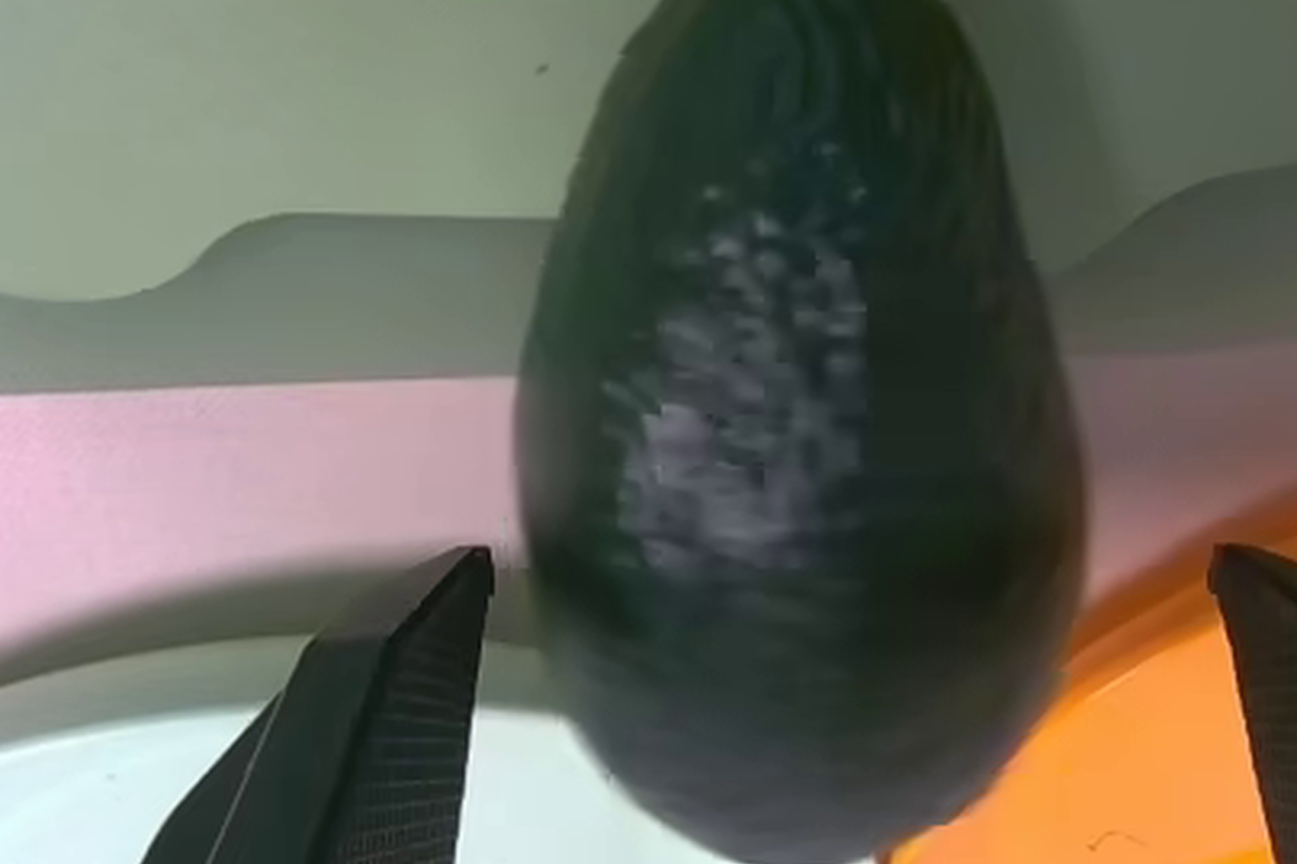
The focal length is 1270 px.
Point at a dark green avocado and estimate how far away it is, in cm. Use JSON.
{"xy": [797, 444], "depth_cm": 10.7}
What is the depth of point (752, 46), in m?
0.104
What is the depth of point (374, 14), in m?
0.120
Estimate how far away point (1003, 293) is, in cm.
10.9
